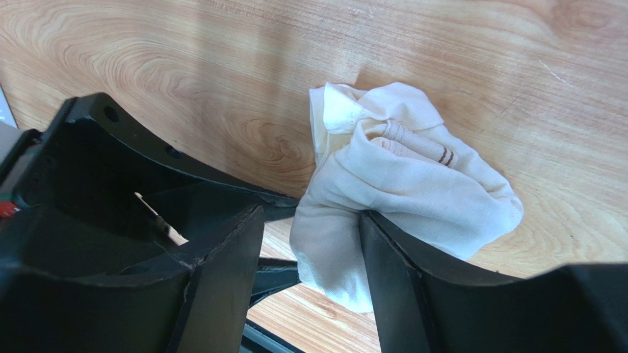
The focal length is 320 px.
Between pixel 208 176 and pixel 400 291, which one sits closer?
pixel 400 291

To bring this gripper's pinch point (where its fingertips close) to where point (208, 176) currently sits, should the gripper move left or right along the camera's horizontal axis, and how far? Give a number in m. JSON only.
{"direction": "left", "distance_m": 0.052}

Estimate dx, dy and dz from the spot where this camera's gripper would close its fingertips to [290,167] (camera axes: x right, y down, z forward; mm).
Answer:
(-11, -22, 41)

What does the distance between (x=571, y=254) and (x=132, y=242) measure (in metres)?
0.192

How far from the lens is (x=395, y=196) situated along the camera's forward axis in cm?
12.6

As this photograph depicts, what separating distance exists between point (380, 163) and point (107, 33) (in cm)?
20.2

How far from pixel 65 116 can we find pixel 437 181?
15.6 centimetres

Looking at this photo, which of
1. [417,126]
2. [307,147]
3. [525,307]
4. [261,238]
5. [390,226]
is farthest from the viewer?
[307,147]

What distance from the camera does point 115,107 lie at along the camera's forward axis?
0.472 feet

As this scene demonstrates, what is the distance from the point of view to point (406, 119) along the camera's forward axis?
0.136m

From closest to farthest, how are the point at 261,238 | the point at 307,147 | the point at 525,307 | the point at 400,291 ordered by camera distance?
the point at 525,307 < the point at 400,291 < the point at 261,238 < the point at 307,147

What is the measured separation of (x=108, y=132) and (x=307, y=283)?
0.112 meters

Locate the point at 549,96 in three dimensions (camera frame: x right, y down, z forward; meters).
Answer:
(0.097, -0.032, 0.126)

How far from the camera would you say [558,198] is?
0.456 ft

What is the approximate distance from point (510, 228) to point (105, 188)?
0.177 m

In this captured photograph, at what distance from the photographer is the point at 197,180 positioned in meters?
0.161

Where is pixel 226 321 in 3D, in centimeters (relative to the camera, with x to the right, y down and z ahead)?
(-2.7, 4.8, 10.2)

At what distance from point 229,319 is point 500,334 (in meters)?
0.084

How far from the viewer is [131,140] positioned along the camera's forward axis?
144 millimetres

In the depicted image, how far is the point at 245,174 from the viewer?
0.207 metres

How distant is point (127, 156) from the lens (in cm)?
14.5

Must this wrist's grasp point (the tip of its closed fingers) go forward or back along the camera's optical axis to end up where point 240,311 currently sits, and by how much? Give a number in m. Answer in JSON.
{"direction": "back", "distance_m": 0.028}

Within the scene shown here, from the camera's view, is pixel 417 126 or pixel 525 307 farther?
pixel 417 126

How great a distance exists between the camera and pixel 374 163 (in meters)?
0.125

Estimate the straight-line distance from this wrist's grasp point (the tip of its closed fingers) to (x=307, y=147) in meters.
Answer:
0.045

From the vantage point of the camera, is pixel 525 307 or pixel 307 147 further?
pixel 307 147

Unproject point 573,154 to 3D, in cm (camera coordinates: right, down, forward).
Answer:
(11.0, -0.9, 13.0)
